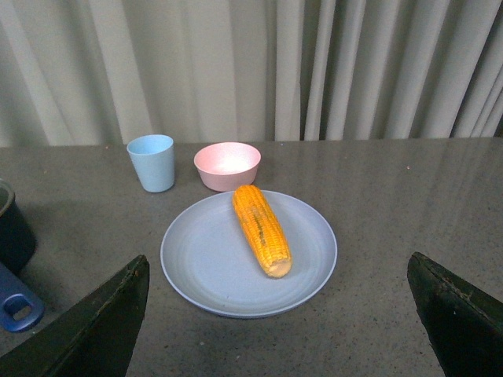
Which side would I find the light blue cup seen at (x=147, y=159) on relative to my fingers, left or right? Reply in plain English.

Measured against the claw, the light blue cup seen at (x=147, y=159) lies left.

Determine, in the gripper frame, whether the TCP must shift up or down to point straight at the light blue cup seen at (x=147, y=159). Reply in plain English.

In the tool frame, pointing straight at the light blue cup seen at (x=147, y=159) requires the gripper to move down.

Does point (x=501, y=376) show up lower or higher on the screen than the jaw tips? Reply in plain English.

In the picture, point (x=501, y=376) appears lower than the jaw tips.

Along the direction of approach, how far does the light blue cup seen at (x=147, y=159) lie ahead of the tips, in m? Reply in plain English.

Along the gripper's pointing direction, the light blue cup seen at (x=147, y=159) lies ahead of the fingertips by 0.381 metres.

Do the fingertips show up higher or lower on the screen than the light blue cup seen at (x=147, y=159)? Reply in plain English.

In the 2D image, the fingertips appear lower than the light blue cup seen at (x=147, y=159).

